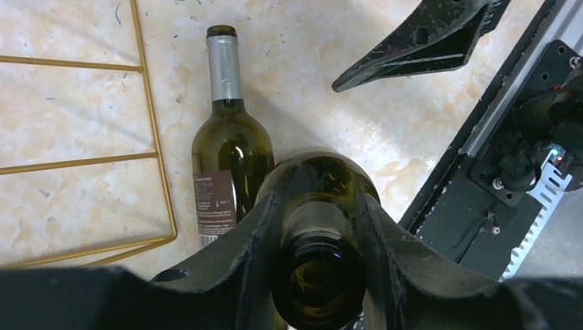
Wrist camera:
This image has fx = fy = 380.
**Please tell me the depth of the spot at pixel x=429, y=29 as seen from the camera. Answer in inches. A rough figure will do.**
6 inches, roughly.

**Camera distance of the spot at pixel x=185, y=58? Answer in inches. A rough figure will do.**
It's roughly 15 inches from the lens.

**Compare the depth of the spot at pixel x=552, y=327 and the spot at pixel x=313, y=53; which is closer to the camera?**
That would be the spot at pixel x=552, y=327.

**What depth would a depth sensor at the camera report for the spot at pixel x=81, y=39? Answer in inches. A rough figure will do.**
Depth: 15 inches.

**How far is the spot at pixel x=149, y=148 from me, looking through this camera? Answer in inches. A rough figure will do.**
It's about 15 inches away.

**The spot at pixel x=179, y=201 is how far from the spot at pixel x=81, y=39? Answer in inches. A rough figure will do.**
roughly 7 inches

**Work out how far the spot at pixel x=179, y=201 is from the camera's viewpoint. Answer in inches. A rough figure will do.**
I'd estimate 15 inches.

**Give the 3D distance separating the spot at pixel x=313, y=53 and the spot at pixel x=149, y=148. Answer in inches. A rough figure will do.**
approx 8 inches

